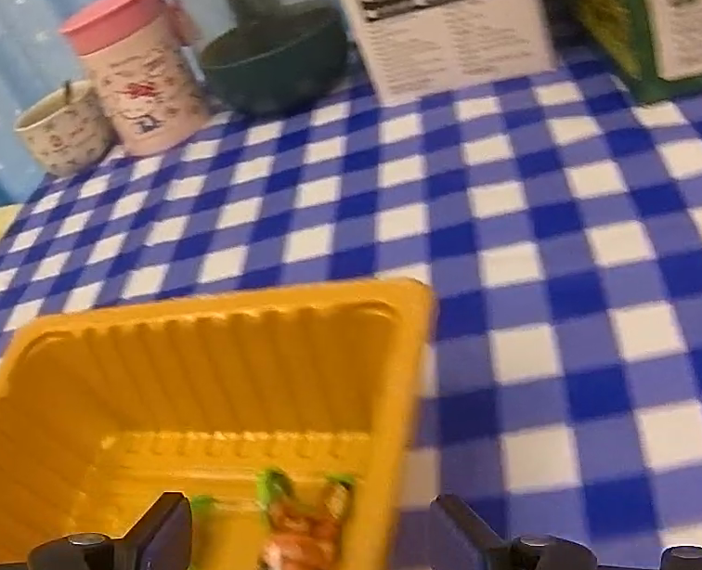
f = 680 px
- The point at (260, 140) — depth? [millimeters] Answer in a sentence.
- Along the camera's viewing axis, the point at (260, 140) is 542 mm out.
- What depth does the camera see the point at (457, 181) at? [millimeters] Answer in a sentence.
- In camera coordinates, the point at (457, 181) has a depth of 410 mm.
- Could you check which is nearer to the camera, the point at (690, 76) or the point at (366, 518)? Answer in a sentence.
- Comparing the point at (690, 76) and the point at (366, 518), the smaller distance from the camera belongs to the point at (366, 518).
- Check whether the distance from the camera to the point at (81, 277) is below 300 mm. Reply YES or NO.
- NO
